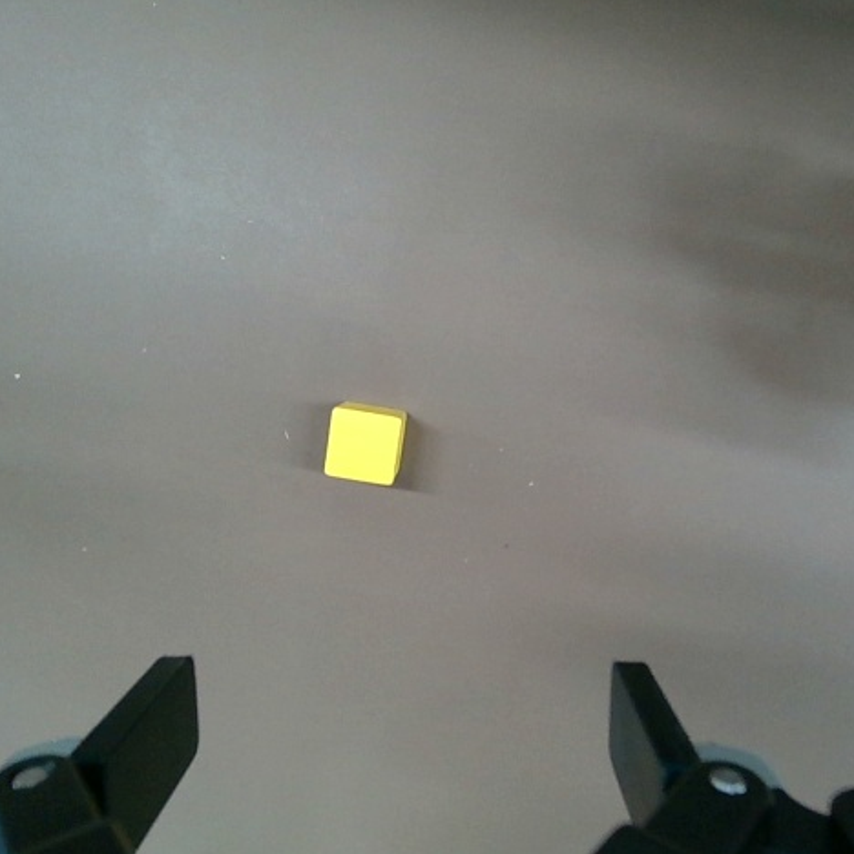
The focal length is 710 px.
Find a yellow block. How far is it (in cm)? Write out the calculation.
Position in the image: (365, 442)
Edges: (360, 480), (370, 405)
Size in the image = sqrt((370 - 360)^2 + (480 - 405)^2) = 76 px
Actual size ≈ 5.4 cm
Depth = focal length * actual size / size in the image = 710 * 5.4 / 76 = 50.4 cm
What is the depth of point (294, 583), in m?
0.571
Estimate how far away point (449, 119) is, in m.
0.517
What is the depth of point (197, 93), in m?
0.523
